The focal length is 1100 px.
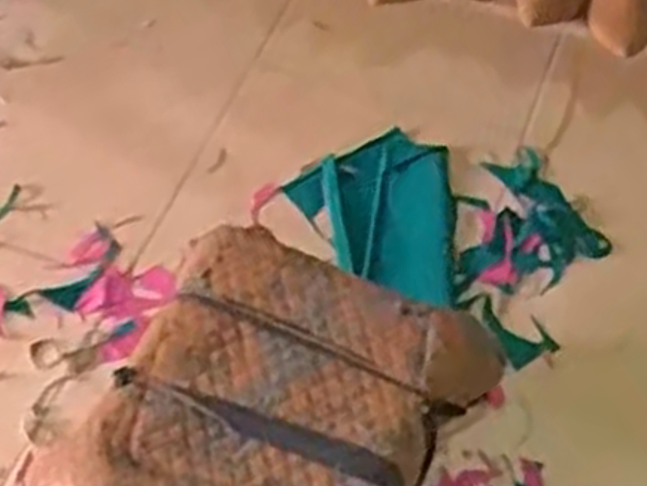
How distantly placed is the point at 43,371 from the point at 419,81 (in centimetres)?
61.4

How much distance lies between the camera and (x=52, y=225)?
140.3cm

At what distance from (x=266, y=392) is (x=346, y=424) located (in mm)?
76

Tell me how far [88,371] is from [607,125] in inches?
28.83

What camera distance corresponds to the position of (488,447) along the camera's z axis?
1.229 m

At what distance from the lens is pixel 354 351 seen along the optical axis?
38.82 inches

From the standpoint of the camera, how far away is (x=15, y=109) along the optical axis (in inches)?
59.72

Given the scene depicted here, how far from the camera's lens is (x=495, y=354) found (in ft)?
3.370

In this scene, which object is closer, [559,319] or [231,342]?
[231,342]

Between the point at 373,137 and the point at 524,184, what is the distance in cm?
20.6

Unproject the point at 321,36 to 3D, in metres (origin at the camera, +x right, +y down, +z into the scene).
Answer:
(-0.003, -0.287, 1.534)

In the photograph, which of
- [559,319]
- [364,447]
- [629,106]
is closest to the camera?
[364,447]

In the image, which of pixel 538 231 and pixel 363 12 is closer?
pixel 538 231

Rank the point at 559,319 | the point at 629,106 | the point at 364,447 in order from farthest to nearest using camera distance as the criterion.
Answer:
the point at 629,106 → the point at 559,319 → the point at 364,447

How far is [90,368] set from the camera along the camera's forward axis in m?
1.294

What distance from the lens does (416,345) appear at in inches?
38.85

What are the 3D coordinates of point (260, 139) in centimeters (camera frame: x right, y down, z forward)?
(-8.2, -13.6, 145.3)

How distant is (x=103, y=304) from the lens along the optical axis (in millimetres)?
1327

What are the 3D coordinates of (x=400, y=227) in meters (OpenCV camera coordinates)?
(0.097, -0.020, 1.384)

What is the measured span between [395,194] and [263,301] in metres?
0.426

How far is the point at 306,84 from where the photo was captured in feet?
4.920

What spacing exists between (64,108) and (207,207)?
0.871ft
